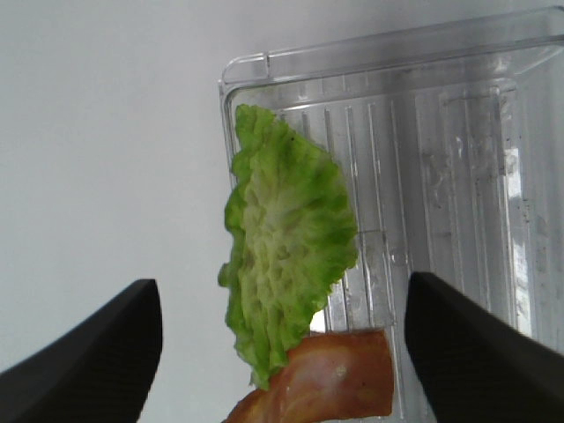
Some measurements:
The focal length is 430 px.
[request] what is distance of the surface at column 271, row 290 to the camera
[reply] 19.2 cm
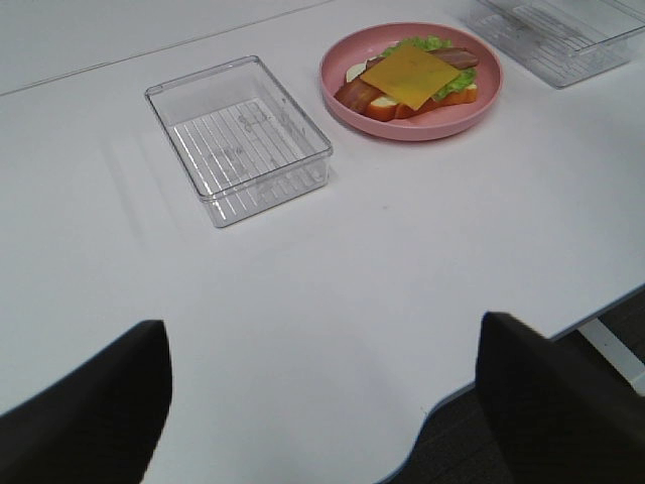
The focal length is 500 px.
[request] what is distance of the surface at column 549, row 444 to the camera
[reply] 8.9 cm
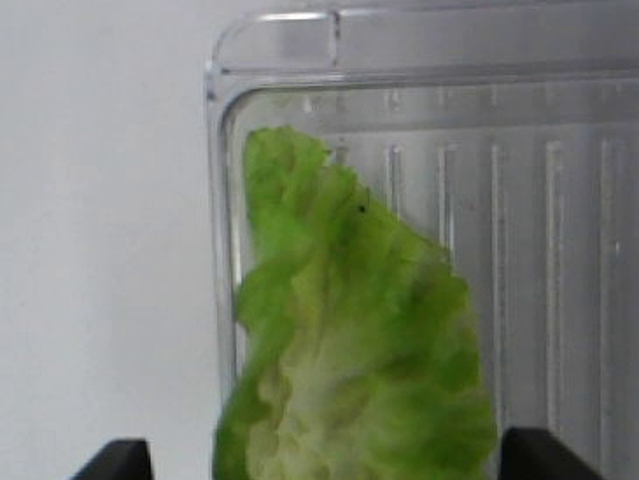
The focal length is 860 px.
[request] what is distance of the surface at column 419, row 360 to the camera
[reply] 17.7 cm
